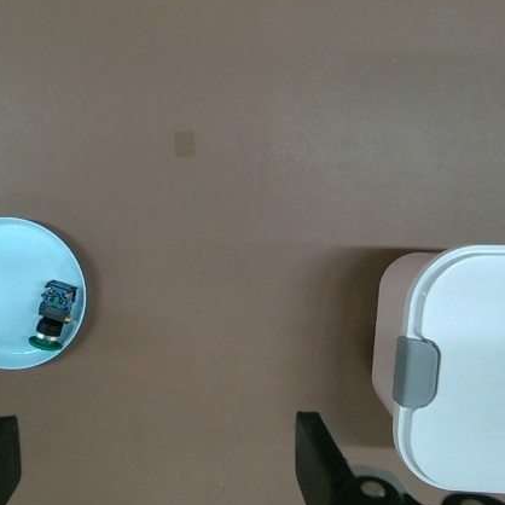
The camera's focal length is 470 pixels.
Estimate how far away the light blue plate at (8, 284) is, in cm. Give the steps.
Real span ~ 18.3 cm
Edge pixels: (8, 218), (8, 367)
Span in the image = 367 - 218 = 149 px
Distance from the camera = focal length * real span / span in the image = 470 * 18.3 / 149 = 57.7 cm
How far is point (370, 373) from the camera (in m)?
0.59
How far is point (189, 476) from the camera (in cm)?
60.3
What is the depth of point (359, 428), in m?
0.60
